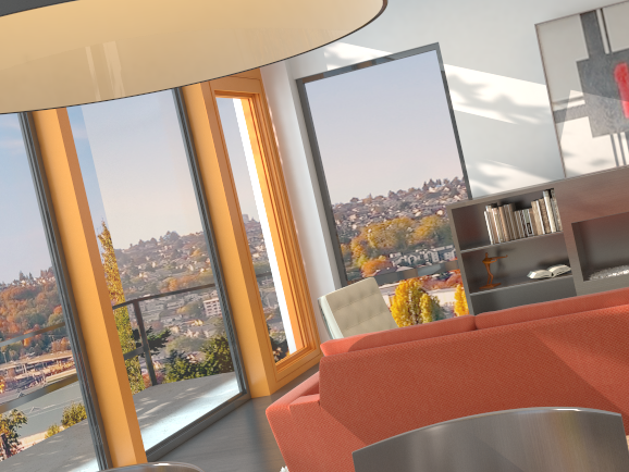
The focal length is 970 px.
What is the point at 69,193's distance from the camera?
591 cm

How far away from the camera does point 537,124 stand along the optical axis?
8.20m

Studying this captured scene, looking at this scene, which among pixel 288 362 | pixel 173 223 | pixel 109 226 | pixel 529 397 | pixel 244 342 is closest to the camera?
pixel 529 397

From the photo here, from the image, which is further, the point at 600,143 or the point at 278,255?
the point at 278,255

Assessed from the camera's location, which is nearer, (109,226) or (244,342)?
(109,226)

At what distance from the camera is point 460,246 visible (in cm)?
792

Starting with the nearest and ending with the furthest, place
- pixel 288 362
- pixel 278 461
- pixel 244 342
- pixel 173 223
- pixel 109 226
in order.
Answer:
pixel 278 461, pixel 109 226, pixel 173 223, pixel 244 342, pixel 288 362

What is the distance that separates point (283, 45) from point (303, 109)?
7783 millimetres

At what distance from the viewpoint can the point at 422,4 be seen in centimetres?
844

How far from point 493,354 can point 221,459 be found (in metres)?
2.86

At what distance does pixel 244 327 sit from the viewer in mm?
7782

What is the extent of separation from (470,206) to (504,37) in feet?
4.90

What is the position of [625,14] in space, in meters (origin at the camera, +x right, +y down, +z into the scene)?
(2.55, -1.82, 7.70)

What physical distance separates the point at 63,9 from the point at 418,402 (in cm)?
277

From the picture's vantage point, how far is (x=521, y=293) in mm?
8254

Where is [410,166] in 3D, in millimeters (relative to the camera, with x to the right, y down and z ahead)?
(875, -628, 8715)

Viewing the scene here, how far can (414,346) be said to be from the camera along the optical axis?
12.2 ft

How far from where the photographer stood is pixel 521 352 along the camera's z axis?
11.8ft

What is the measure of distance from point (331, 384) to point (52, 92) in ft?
8.98

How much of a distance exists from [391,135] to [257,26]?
297 inches

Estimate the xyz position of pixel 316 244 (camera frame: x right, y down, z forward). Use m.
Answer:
(0.02, 0.07, 8.90)

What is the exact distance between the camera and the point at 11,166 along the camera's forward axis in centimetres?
572

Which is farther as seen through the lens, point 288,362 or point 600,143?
point 288,362
